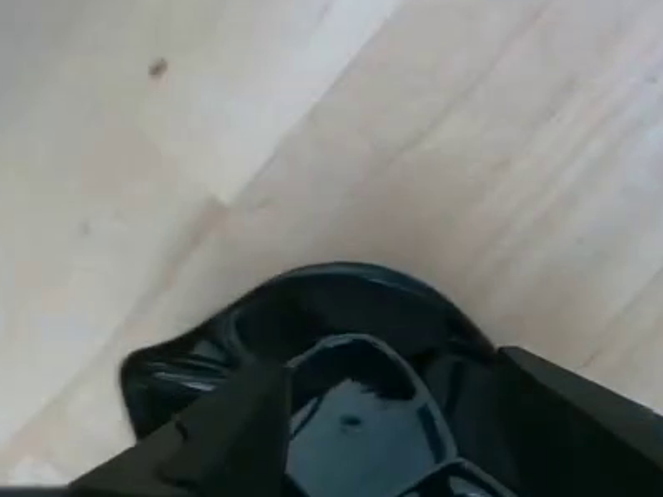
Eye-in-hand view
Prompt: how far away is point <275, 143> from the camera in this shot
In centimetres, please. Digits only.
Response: 13.6

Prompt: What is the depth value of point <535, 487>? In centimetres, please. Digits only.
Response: 8.7

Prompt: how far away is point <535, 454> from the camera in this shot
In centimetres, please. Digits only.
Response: 8.6

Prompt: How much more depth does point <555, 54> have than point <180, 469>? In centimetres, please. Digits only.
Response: 6.7

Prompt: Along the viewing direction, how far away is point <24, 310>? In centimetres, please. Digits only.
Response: 14.6

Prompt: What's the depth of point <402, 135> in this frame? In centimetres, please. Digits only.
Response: 13.2

